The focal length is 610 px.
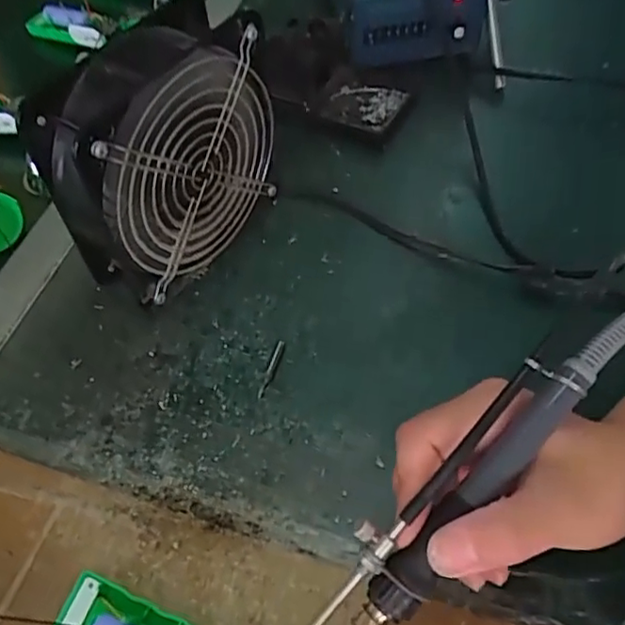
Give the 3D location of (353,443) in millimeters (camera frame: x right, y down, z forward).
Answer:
(23, 75, 349)

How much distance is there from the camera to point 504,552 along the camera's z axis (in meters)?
0.221

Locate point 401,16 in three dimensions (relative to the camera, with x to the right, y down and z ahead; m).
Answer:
(0.063, -0.212, 0.451)

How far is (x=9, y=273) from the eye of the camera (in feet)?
1.321

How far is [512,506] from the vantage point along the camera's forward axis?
8.90 inches

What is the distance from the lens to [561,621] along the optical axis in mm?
292

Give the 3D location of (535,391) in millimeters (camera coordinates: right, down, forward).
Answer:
(84, 30, 239)

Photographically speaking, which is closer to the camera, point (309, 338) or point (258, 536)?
point (258, 536)

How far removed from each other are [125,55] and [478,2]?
0.281m

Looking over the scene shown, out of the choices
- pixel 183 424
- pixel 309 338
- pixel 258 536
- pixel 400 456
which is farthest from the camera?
pixel 309 338

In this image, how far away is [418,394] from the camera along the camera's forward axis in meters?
0.381

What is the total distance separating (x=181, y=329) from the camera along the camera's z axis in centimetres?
38.6

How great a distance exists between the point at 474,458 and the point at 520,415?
0.078 ft

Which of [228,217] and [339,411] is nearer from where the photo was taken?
[339,411]

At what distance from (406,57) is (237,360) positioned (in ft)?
0.917

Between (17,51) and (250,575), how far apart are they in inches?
23.60

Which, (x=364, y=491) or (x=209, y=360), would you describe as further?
(x=209, y=360)

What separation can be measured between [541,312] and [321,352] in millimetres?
145

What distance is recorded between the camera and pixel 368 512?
324 millimetres

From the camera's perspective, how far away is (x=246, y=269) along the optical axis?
0.409 m

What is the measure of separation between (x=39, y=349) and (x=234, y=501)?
16.1cm

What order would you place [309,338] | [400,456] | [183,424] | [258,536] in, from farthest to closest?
[309,338], [183,424], [258,536], [400,456]

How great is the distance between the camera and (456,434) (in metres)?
0.241
